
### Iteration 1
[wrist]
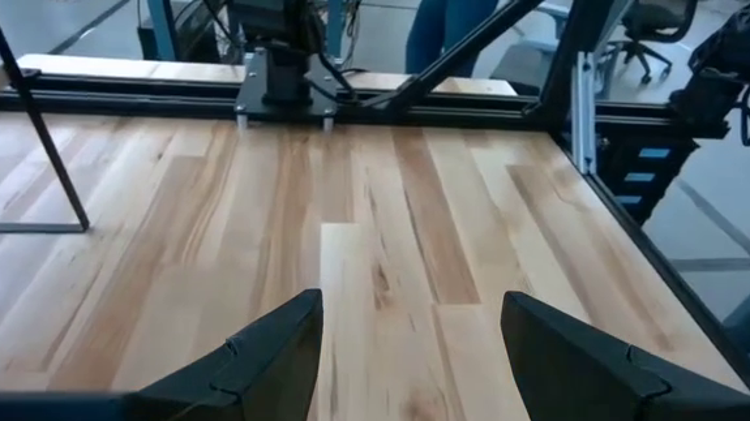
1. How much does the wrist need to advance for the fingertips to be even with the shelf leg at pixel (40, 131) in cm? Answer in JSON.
{"value_cm": 21.4}
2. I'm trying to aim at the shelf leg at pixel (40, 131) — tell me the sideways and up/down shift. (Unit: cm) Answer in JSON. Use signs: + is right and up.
{"right_cm": -25.8, "up_cm": 2.5}

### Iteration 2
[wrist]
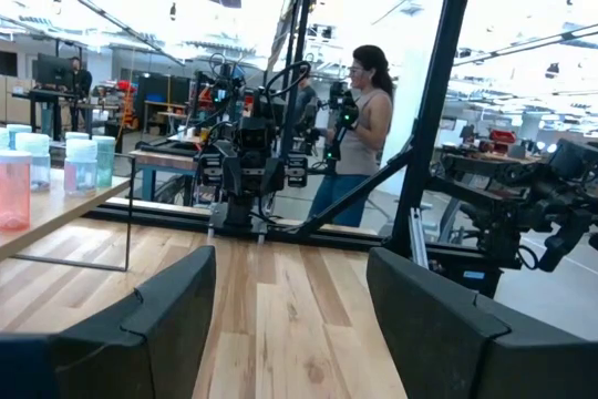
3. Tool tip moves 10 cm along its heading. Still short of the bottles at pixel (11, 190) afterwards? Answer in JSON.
{"value": true}
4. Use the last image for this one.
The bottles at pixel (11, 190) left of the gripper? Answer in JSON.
{"value": true}
